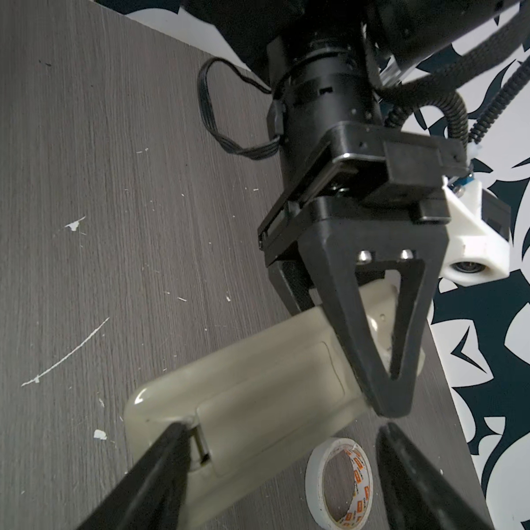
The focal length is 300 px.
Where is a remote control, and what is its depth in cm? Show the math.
Location: (246, 394)
Opposite edges: (193, 361), (264, 481)
Size in the image = √((264 − 193)² + (481 − 361)²) = 139 px
Physical size ≈ 4.8 cm
Depth = focal length × physical size ÷ size in the image = 300 × 4.8 ÷ 139 = 10.4 cm
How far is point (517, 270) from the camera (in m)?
0.536
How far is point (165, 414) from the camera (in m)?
0.099
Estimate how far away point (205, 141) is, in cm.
44.1
